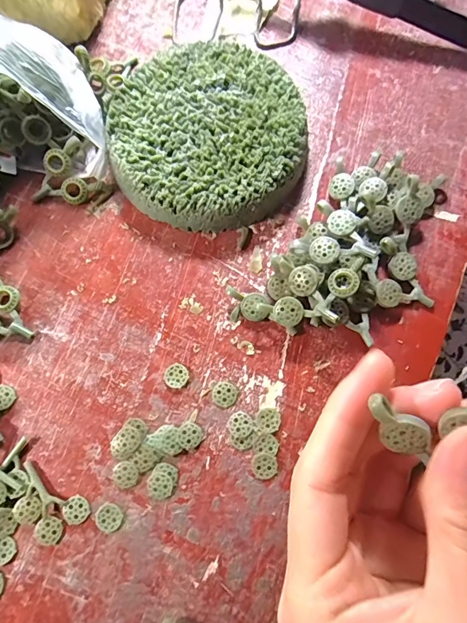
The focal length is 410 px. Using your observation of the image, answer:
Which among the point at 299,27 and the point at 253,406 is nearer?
the point at 253,406

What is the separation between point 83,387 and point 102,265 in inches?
2.49

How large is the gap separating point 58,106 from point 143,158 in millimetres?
45

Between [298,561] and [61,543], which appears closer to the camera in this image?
[298,561]

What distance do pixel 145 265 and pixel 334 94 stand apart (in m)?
0.150

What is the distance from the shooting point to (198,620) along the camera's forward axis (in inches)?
6.75

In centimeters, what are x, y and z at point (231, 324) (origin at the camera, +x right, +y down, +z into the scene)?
(-0.1, 0.6, 20.4)

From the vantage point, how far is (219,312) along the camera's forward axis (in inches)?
8.11

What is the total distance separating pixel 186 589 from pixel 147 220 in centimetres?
17.6

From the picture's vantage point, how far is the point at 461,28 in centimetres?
23.3

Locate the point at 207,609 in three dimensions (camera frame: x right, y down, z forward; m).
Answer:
(-0.011, 0.127, 0.173)

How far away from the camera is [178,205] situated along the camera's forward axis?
201 mm

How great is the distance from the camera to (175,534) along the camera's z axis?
7.09 inches

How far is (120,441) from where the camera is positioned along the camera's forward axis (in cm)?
18.8

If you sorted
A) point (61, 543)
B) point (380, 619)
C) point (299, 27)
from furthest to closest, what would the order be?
point (299, 27)
point (61, 543)
point (380, 619)

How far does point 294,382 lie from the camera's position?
0.196 m

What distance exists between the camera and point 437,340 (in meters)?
0.200

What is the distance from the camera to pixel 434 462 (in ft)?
0.353

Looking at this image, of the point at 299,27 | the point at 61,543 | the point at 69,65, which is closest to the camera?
the point at 61,543

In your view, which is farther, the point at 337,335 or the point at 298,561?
the point at 337,335

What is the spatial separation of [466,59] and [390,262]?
0.471ft

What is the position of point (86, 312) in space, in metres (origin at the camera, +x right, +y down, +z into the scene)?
(-0.075, 0.001, 0.207)

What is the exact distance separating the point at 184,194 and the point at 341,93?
118mm
